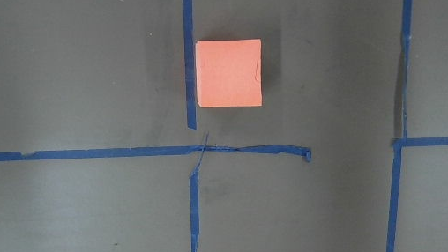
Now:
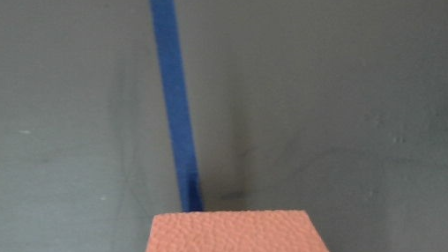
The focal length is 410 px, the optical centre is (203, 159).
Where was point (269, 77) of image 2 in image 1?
out of view
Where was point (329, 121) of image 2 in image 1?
[239, 9]
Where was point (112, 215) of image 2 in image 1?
[135, 44]
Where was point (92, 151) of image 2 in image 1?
[129, 10]
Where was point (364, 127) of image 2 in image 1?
[255, 14]
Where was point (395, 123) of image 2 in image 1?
[268, 14]
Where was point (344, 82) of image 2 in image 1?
out of view
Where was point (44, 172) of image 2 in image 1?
[105, 18]
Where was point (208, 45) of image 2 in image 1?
out of view
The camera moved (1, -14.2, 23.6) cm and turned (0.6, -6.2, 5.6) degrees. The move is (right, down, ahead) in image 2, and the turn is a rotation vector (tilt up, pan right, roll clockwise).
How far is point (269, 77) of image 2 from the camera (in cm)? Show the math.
Same point in image 1: out of view, so can't triangulate
Estimated depth ≈ 19.3 cm
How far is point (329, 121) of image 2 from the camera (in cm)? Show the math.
Same point in image 1: (239, 9)
Lens distortion: small
Without the rotation = (239, 9) rotated by (-0.6, 6.2, -5.6) degrees = (269, 7)
Parallax in y = 7 - 121 = -114 px
Pixels from centre = 7 - 159 = -152 px
Depth = (focal length · move down - pixels from centre · move ahead) / parallax = (410 · (-14.2) - (-152) · 23.6) / (-114) = (-5822 - (-3587.2)) / (-114) = -2234.8 / (-114) = 19.6 cm
